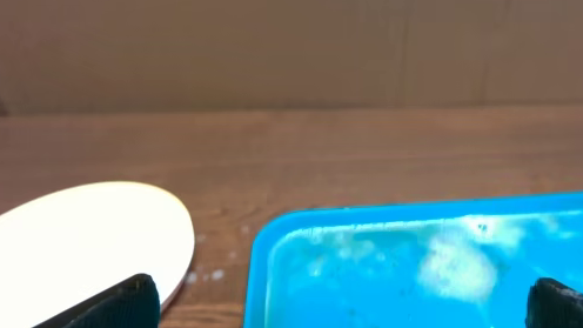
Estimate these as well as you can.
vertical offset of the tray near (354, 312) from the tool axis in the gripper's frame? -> For the arm to point straight at the tray near (354, 312), its up/down shift in the gripper's own frame is 162 mm down.
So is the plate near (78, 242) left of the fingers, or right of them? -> My answer: left.
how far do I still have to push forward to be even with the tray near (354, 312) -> 141 mm.
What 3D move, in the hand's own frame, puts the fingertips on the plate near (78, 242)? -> Move the gripper 238 mm to the left, 143 mm down and 200 mm forward.
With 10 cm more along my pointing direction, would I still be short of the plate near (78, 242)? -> yes
